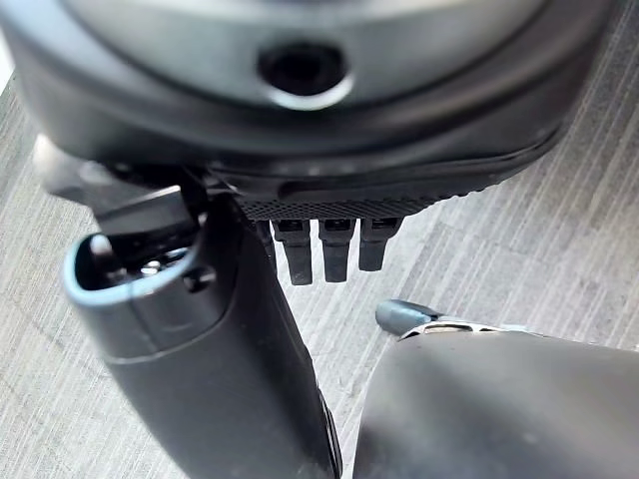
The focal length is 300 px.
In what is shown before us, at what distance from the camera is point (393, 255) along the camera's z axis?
0.61 meters

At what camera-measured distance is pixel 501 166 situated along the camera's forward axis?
6.4 cm

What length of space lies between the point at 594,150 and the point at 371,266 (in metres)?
0.63

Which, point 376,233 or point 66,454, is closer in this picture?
point 376,233

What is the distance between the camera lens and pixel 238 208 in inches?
2.90

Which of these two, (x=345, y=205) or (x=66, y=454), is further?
(x=66, y=454)

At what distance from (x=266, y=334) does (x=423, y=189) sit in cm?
4.8

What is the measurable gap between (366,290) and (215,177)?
58.7cm

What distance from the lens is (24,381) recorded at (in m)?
0.78

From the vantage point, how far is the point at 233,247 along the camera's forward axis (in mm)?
64

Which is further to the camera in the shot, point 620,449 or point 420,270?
point 420,270

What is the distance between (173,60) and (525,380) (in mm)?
114

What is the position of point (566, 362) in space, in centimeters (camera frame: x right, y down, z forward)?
(8.1, 3.6, 9.8)

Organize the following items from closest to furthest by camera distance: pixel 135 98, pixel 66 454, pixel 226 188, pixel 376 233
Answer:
pixel 135 98, pixel 226 188, pixel 376 233, pixel 66 454

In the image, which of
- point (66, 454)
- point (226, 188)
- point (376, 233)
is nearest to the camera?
point (226, 188)

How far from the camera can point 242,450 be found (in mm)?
68

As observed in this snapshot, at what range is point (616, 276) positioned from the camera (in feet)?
1.72

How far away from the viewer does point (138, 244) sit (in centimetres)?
5.8

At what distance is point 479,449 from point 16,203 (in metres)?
1.17

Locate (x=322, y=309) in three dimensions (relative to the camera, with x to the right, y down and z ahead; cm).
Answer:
(1.0, 12.8, 65.1)

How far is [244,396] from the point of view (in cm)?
6.3

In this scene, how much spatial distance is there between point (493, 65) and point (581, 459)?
0.291 feet

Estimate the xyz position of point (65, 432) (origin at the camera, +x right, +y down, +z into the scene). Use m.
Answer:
(-0.603, 0.433, 0.711)
